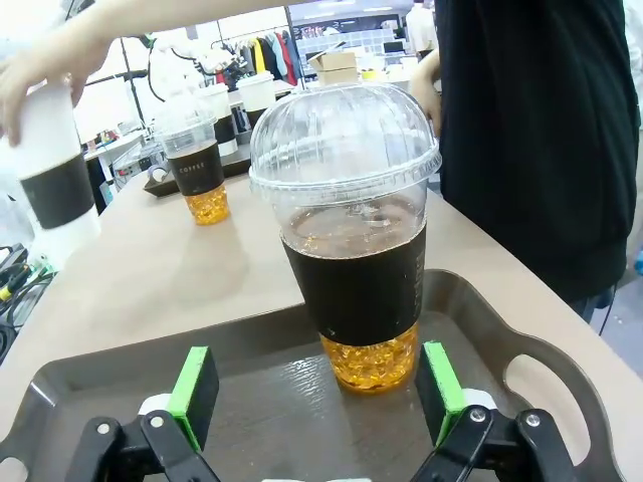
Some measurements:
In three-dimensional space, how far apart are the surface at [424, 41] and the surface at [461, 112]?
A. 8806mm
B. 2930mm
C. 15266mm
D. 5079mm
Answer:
D.
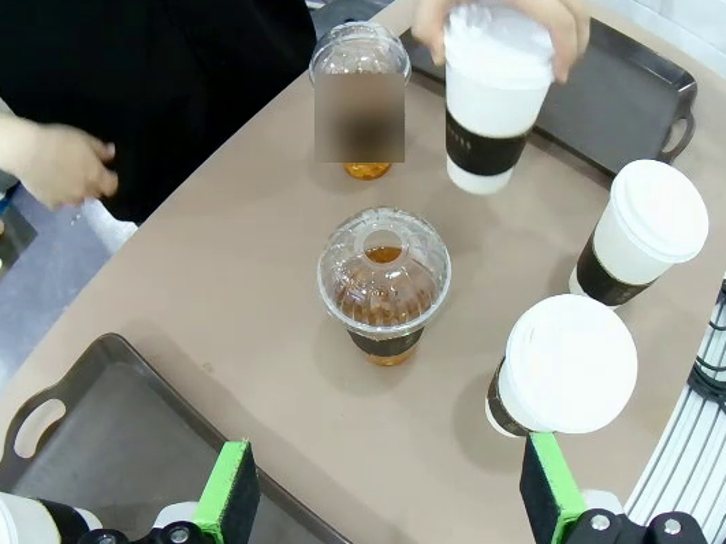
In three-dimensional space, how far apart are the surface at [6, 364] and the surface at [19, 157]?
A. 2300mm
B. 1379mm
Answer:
B.
